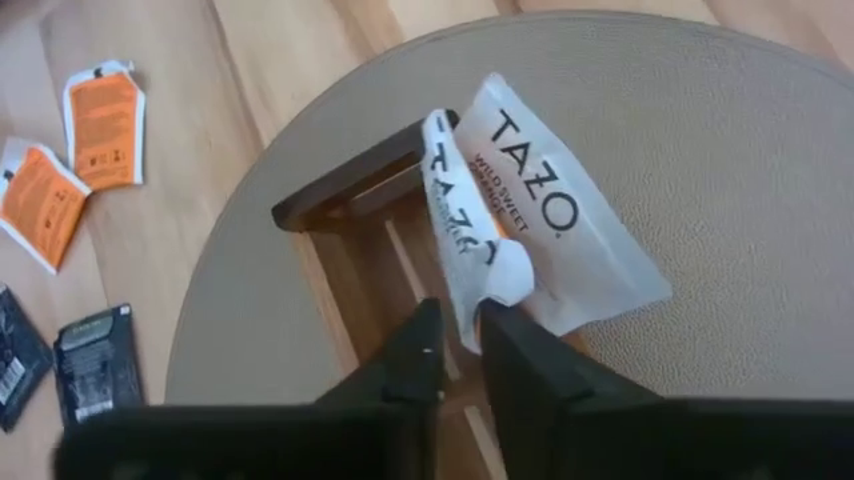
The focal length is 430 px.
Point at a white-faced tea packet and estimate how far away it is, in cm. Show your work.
Position in the image: (601, 279)
Endpoints: (464, 115), (612, 316)
Span in the image = sqrt((612 - 464)**2 + (316 - 115)**2) = 250 px
Physical span ~ 6.6 cm
Distance from the camera = focal length * physical span / span in the image = 430 * 6.6 / 250 = 11.4 cm
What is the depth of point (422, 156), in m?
0.132
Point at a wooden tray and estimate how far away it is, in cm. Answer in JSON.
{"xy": [356, 215], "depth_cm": 17.0}
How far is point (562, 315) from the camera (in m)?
0.120
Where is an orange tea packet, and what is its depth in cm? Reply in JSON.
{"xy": [102, 98], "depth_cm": 27.3}
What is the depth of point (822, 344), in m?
0.149
